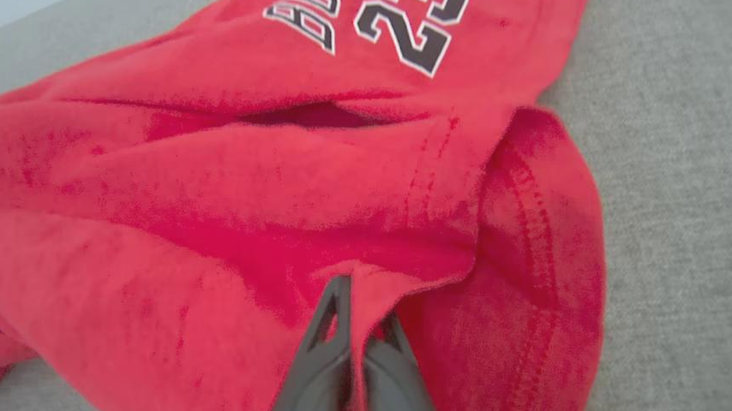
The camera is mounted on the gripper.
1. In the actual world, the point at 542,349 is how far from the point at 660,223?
5.0 centimetres
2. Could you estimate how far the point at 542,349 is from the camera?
10.8 centimetres
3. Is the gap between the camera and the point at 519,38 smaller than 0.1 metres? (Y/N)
N
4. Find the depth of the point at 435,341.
11.3 centimetres
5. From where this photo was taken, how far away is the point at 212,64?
15.0 centimetres
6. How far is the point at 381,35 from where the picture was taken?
15.7 centimetres
